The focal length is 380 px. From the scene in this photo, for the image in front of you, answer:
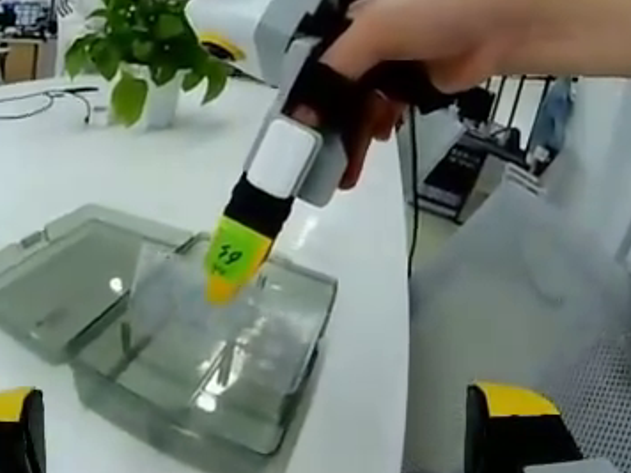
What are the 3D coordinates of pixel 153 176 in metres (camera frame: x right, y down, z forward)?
(-0.215, -0.081, 0.462)

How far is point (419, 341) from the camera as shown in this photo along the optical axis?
330mm

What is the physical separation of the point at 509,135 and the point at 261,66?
345.9 centimetres

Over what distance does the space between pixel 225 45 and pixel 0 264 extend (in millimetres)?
215

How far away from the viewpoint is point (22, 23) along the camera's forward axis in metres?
3.194

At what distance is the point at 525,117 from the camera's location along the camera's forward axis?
369.3 centimetres

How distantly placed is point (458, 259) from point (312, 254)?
0.155 m

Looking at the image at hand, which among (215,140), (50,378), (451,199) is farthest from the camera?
(451,199)

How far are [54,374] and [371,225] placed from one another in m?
0.426

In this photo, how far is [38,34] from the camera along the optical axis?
3.218 m

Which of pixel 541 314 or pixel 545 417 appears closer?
pixel 545 417

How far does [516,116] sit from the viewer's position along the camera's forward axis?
3.801m

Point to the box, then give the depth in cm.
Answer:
(208, 388), 21.0 cm

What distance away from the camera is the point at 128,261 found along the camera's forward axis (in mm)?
257

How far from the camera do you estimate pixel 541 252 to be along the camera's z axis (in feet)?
0.895

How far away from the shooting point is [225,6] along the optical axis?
150mm

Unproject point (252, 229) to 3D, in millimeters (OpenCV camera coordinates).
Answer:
(-27, -3, 161)

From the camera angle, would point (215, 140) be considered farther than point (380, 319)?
Yes
